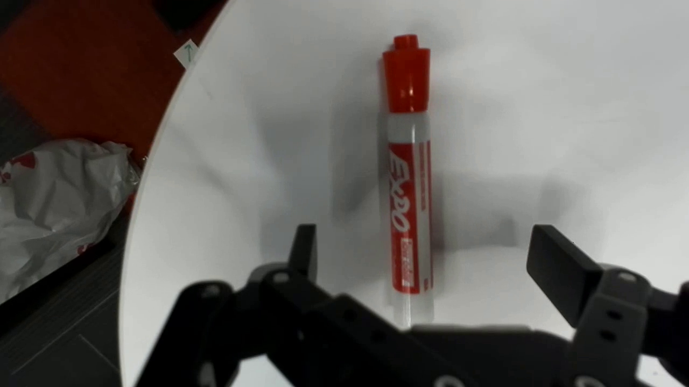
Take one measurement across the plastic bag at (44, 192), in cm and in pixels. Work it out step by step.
Physical size: about 23.7 cm
Edges: (21, 155), (81, 252)
Apparent size = sqrt((81 - 21)^2 + (252 - 155)^2) = 114 px
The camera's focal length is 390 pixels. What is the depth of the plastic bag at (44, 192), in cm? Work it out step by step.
Depth = focal length * physical size / apparent size = 390 * 23.7 / 114 = 81.1 cm
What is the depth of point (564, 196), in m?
0.185
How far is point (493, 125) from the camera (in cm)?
17.5
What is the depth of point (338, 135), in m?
0.172
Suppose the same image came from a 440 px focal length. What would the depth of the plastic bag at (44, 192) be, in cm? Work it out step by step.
Depth = focal length * physical size / apparent size = 440 * 23.7 / 114 = 91.5 cm
